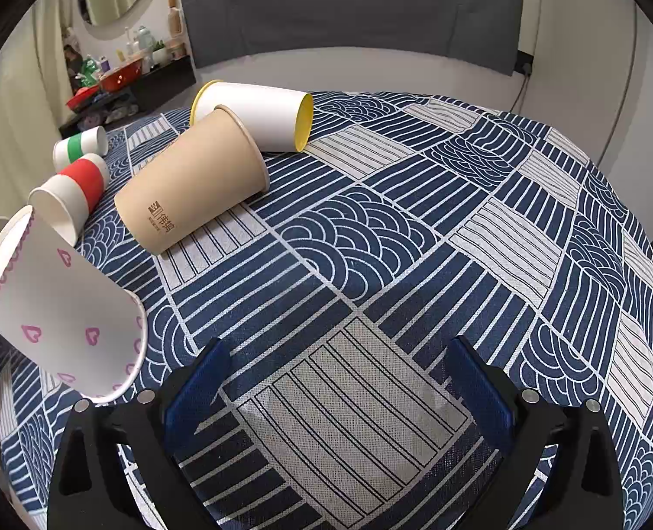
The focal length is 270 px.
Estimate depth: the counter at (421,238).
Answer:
Roughly 15.1 centimetres from the viewpoint.
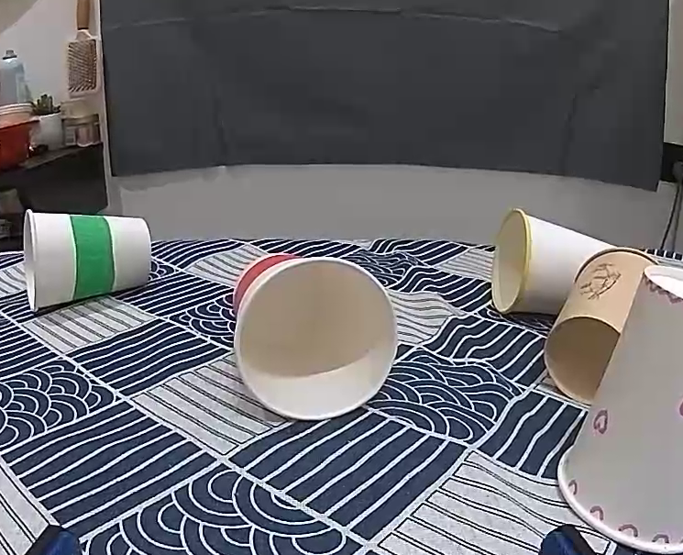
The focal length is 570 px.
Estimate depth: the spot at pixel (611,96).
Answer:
Roughly 106.0 centimetres from the viewpoint.
